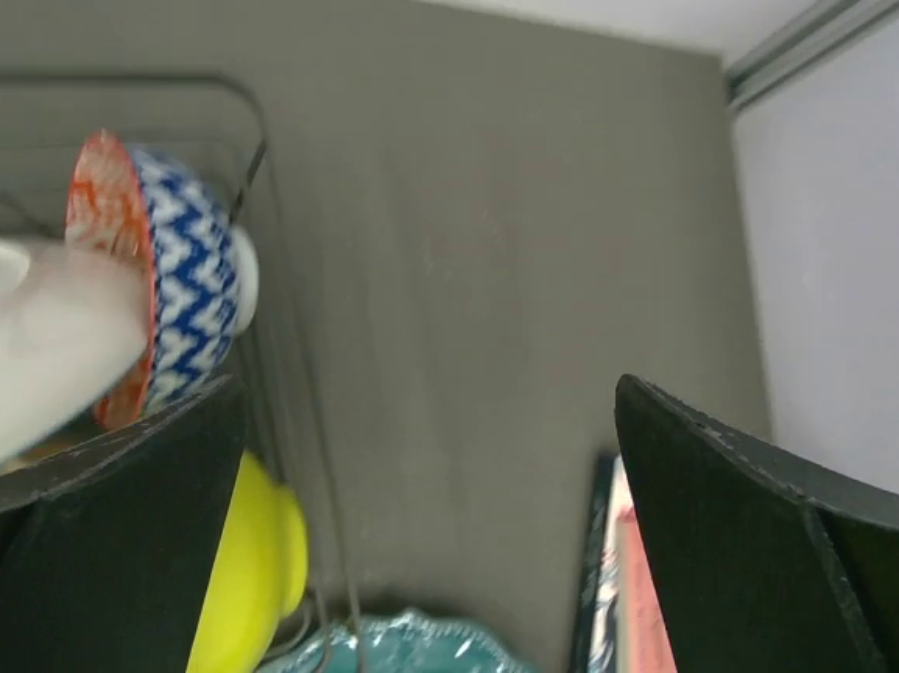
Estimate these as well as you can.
Which side should the gripper move toward to increase its distance from the white plate located at (81, 318)?
[1] left
[2] right
2
If the robot picked up the white plate located at (81, 318), which horizontal direction would it need to carry it to reach the teal scalloped plate located at (410, 642)?
[1] left
[2] right
2
Would getting the teal scalloped plate located at (410, 642) to the white plate located at (81, 318) involve moving it closer to the camera or farther from the camera?
[1] farther
[2] closer
2
With respect to the image's vertical axis, is the white plate located at (81, 318) displaced down or up from the teal scalloped plate located at (410, 642)?
[1] up
[2] down
1
